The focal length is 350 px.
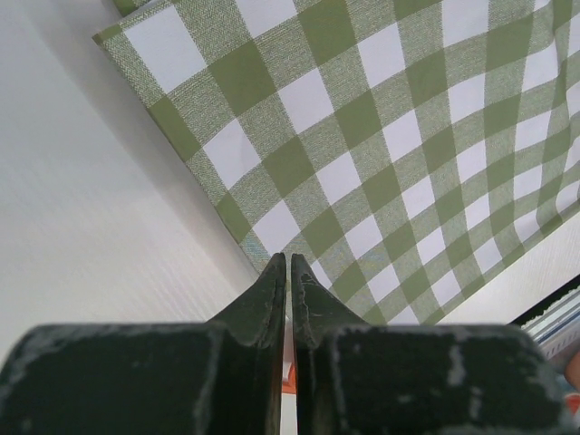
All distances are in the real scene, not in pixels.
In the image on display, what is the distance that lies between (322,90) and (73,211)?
130 mm

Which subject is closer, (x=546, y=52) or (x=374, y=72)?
(x=374, y=72)

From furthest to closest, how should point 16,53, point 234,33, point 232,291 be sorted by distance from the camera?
point 232,291
point 234,33
point 16,53

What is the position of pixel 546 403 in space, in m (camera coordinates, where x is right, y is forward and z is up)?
(0.022, 0.030, -0.016)

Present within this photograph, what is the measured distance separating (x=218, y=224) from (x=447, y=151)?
0.517 feet

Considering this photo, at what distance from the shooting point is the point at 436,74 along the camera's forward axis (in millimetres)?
204

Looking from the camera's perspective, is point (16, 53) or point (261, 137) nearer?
point (16, 53)

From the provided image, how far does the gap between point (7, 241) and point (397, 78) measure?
0.205m

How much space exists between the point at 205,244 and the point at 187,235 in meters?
0.012

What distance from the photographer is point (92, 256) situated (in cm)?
16.7

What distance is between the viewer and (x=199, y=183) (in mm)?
170

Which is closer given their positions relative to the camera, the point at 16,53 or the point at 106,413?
the point at 106,413

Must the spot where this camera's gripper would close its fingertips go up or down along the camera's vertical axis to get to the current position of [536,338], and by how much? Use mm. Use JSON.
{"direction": "down", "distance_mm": 138}

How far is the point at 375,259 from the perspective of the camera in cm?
25.1

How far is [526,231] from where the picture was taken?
317mm

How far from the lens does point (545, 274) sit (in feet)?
1.255

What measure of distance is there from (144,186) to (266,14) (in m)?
0.095

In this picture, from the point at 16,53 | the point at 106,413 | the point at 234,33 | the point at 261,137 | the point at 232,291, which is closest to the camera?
the point at 106,413

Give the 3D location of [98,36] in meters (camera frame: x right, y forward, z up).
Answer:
(-0.070, 0.125, 0.065)

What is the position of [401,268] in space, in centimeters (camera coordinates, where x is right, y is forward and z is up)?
(8.2, 26.7, -3.8)

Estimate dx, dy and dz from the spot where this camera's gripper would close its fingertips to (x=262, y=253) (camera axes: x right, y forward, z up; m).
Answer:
(-0.015, 0.046, -0.001)

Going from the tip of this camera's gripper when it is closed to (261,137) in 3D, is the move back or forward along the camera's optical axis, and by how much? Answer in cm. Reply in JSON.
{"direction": "forward", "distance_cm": 2.7}

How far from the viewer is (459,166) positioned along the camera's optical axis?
0.809 feet

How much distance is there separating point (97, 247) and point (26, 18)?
3.73 inches

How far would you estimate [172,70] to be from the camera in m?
0.146

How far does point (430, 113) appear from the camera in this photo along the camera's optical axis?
21.5 cm

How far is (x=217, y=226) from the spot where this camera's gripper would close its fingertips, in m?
0.057
